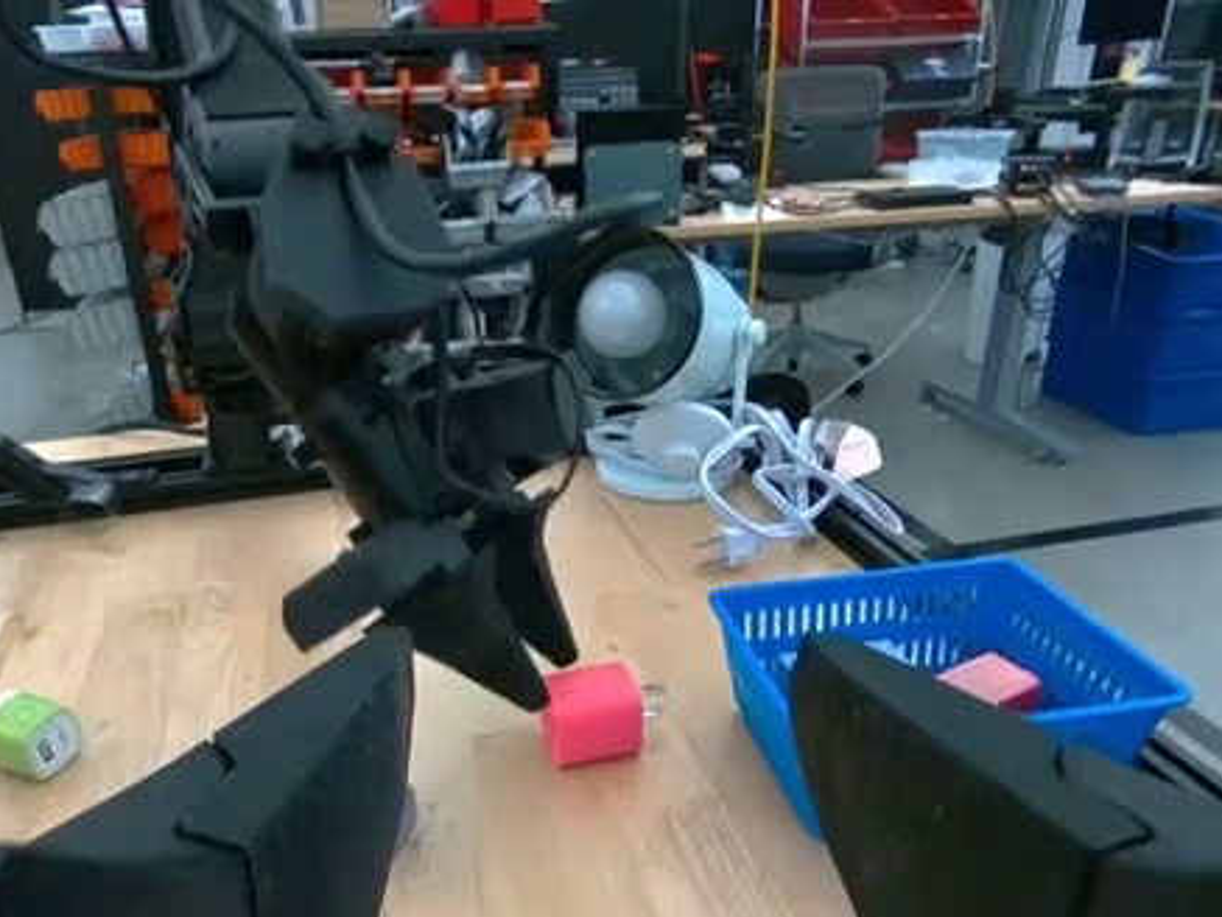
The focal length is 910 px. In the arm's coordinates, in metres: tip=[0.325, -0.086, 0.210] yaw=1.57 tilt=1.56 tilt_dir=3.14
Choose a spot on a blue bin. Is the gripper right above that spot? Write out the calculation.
Blue bin: at (943, 613)
Going straight down, the gripper lands: below the picture
Error right in the picture ≈ 0.192 m
Error up in the picture ≈ 0.289 m
Picture right, in the arm's axes = (cos(yaw), sin(yaw)) = (cos(1.57), sin(1.57)) = (0.001, 1.000)
Picture up, in the arm's axes = (-sin(yaw), cos(yaw)) = (-1.000, 0.001)
Move = error right · picture right + error up · picture up = 0.192 · (0.001, 1.000) + 0.289 · (-1.000, 0.001) = (-0.289, 0.192) m
New position = tip + move = (0.325, -0.086) + (-0.289, 0.192) = (0.036, 0.106) m
Distance to move = √((-0.289)² + 0.192²) = 0.347 m
Lined up (within 0.02 m)? 0.347 ≥ 0.02, so no
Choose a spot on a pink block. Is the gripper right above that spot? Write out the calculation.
Pink block: at (591, 714)
Going straight down, the gripper lands: below the picture
Error right in the picture ≈ 0.018 m
Error up in the picture ≈ 0.233 m
Picture right, in the arm's axes = (cos(yaw), sin(yaw)) = (cos(1.57), sin(1.57)) = (0.001, 1.000)
Picture up, in the arm's axes = (-sin(yaw), cos(yaw)) = (-1.000, 0.001)
Move = error right · picture right + error up · picture up = 0.018 · (0.001, 1.000) + 0.233 · (-1.000, 0.001) = (-0.233, 0.018) m
New position = tip + move = (0.325, -0.086) + (-0.233, 0.018) = (0.092, -0.068) m
Distance to move = √((-0.233)² + 0.018²) = 0.234 m
Lined up (within 0.02 m)? 0.234 ≥ 0.02, so no
